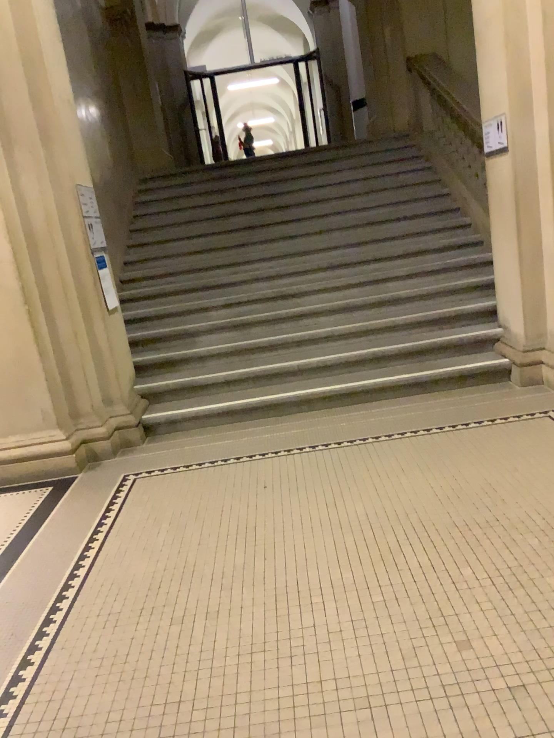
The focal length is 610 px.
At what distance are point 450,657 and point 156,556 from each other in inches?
54.0

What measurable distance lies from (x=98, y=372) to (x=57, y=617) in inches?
84.2

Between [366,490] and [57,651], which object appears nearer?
[57,651]

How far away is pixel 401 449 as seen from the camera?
3.55 metres

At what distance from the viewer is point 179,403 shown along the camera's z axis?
4582 millimetres

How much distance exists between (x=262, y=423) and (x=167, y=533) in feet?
4.78

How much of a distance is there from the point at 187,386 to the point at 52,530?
69.4 inches

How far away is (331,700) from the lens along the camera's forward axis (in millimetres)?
1796

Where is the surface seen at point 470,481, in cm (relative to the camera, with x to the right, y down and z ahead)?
(94, 59, 298)

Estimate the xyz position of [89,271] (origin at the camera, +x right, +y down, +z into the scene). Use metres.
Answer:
(-1.28, -0.62, 4.22)

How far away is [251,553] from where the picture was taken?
2.65m

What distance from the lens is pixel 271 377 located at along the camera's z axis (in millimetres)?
4750

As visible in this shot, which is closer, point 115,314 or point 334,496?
point 334,496

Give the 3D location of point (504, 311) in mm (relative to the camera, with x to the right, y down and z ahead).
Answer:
(1691, -366, 4531)

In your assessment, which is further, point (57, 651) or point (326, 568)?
point (326, 568)

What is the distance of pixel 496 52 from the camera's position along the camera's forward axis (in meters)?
4.11

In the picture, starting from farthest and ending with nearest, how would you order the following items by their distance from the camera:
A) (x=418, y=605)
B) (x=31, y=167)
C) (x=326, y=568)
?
(x=31, y=167) > (x=326, y=568) > (x=418, y=605)

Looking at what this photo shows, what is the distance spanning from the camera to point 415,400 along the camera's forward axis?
430 cm

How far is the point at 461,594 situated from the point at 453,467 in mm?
1080

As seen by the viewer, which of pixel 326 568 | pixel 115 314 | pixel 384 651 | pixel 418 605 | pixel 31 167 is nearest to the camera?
pixel 384 651

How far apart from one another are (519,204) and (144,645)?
350 cm

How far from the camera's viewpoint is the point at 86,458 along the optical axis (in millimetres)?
4113

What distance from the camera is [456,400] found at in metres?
4.14
